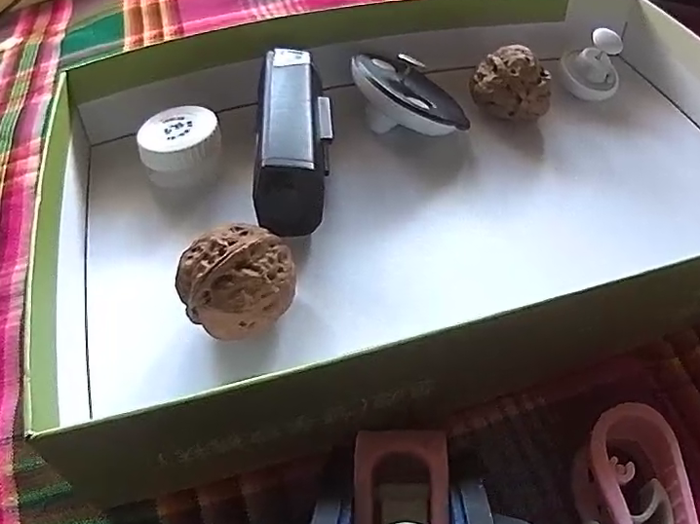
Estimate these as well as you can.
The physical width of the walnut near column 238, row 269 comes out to 1.1 in.
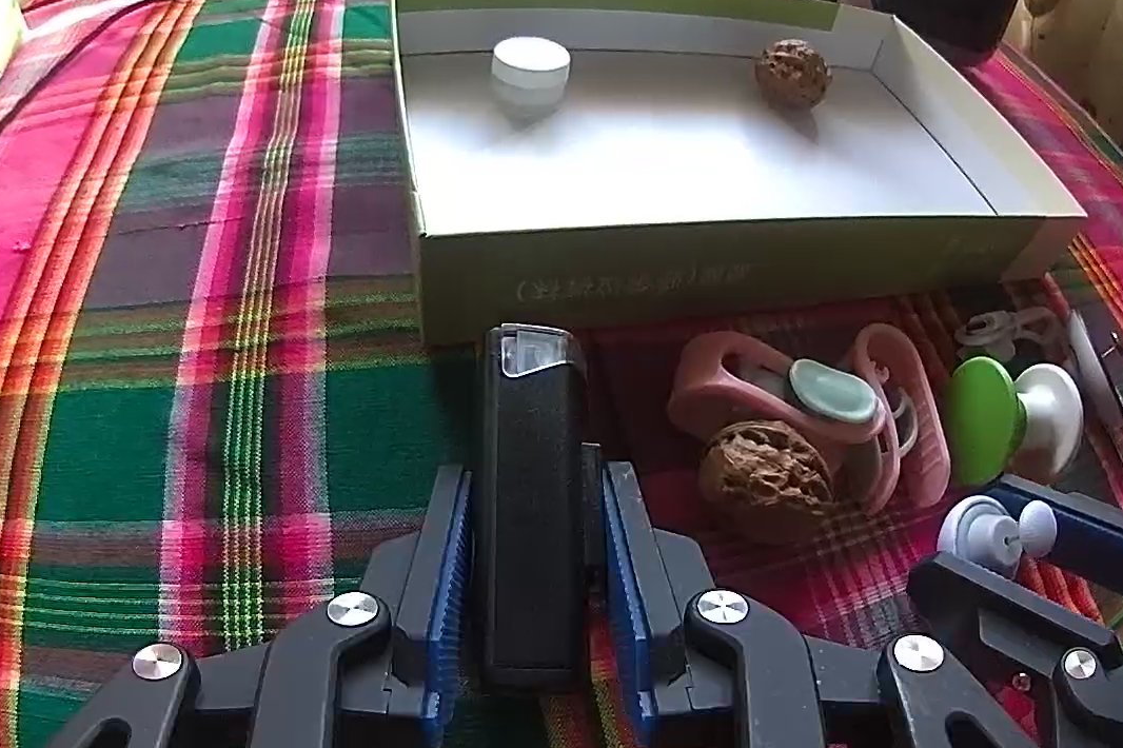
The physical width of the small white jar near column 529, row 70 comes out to 1.0 in.
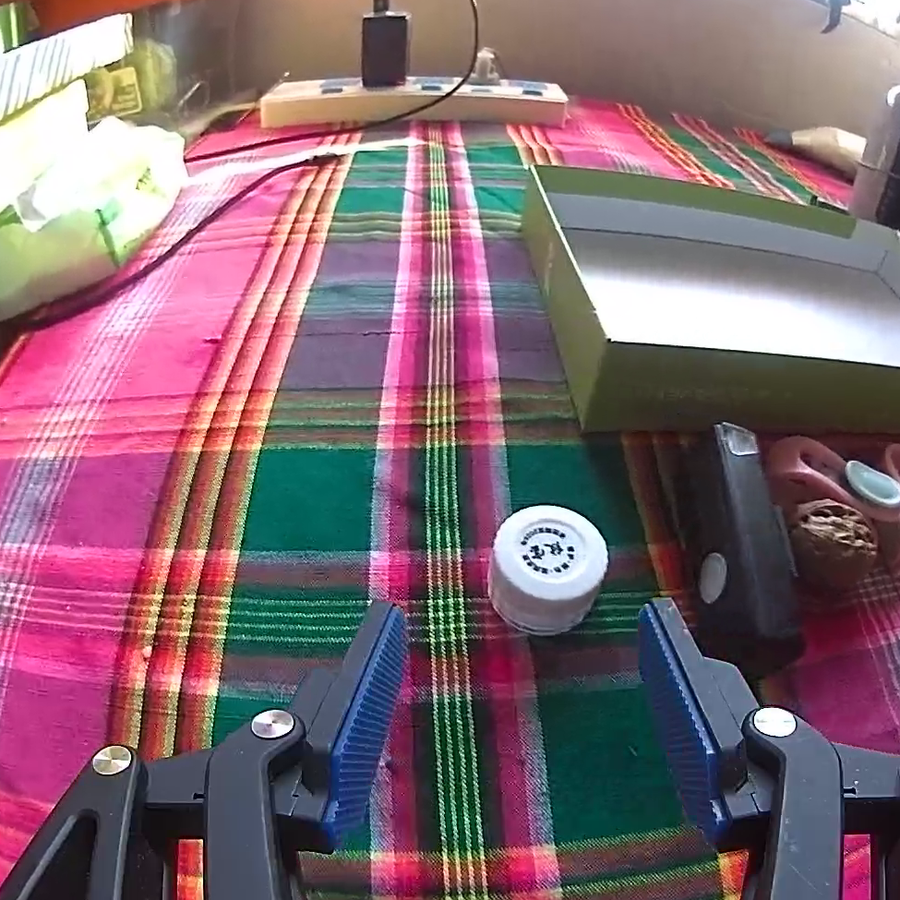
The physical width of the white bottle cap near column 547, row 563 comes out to 1.0 in.
